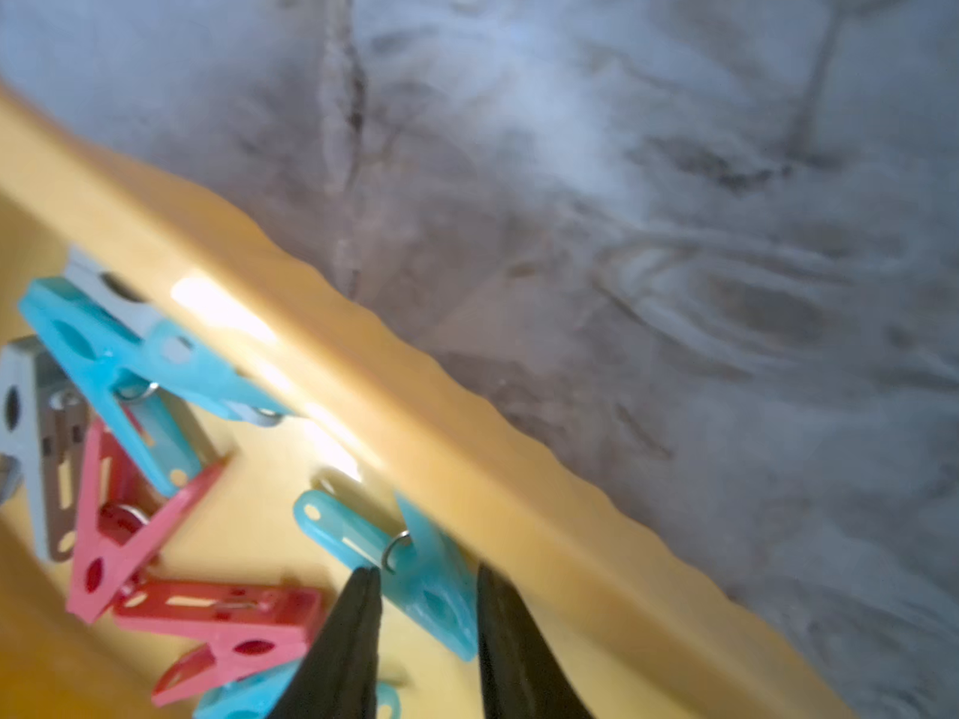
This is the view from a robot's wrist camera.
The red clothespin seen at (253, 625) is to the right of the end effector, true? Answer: No
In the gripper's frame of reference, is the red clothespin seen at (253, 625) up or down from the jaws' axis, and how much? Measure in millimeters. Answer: 13 mm down in the wrist view.
